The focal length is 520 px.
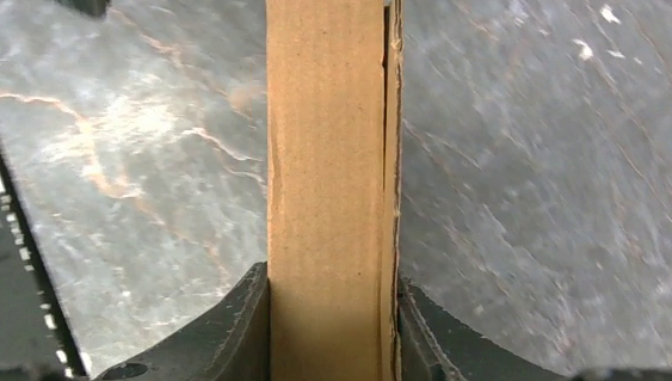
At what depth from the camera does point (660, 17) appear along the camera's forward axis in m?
0.30

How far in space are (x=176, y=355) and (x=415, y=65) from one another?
0.803 ft

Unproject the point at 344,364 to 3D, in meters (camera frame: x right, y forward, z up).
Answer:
(0.002, 0.127, -0.044)

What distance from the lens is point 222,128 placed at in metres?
0.29

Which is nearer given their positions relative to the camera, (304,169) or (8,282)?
(304,169)

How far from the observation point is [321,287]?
12.8 cm

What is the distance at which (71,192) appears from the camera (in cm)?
29.1

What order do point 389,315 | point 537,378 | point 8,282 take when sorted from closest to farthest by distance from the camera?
point 537,378, point 389,315, point 8,282

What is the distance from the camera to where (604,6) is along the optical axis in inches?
11.65

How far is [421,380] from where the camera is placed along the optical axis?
70mm

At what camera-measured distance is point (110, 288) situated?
29.1 cm

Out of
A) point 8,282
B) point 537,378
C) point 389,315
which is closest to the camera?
point 537,378

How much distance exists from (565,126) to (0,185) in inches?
12.68

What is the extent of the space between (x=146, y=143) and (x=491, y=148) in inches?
7.68

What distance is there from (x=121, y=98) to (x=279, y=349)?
0.22 m

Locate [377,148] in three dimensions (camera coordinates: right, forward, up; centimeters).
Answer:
(1.0, 13.0, 1.0)

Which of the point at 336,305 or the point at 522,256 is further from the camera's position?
the point at 522,256

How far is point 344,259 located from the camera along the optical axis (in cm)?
12.9

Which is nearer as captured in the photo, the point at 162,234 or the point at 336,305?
the point at 336,305

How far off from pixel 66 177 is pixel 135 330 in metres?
0.10

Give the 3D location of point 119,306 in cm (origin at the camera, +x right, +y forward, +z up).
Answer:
(-12.3, 29.1, -6.6)

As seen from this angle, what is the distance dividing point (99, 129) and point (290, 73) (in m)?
0.20

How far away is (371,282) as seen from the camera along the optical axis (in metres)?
0.13
